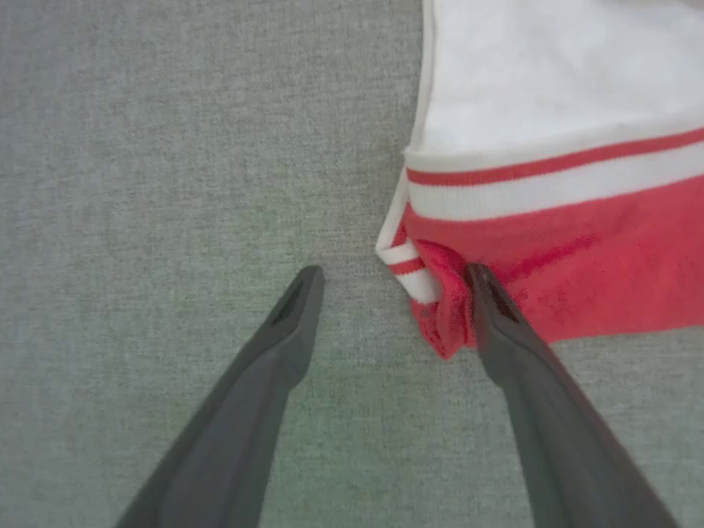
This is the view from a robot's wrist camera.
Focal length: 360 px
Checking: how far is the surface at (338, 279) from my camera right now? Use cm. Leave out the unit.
10.7

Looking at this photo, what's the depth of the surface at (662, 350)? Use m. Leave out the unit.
0.091

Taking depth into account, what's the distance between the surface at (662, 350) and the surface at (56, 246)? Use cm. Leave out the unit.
19.3

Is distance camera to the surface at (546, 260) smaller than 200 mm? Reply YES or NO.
YES

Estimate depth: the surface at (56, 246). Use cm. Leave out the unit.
12.7

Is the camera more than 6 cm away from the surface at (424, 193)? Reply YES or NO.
YES

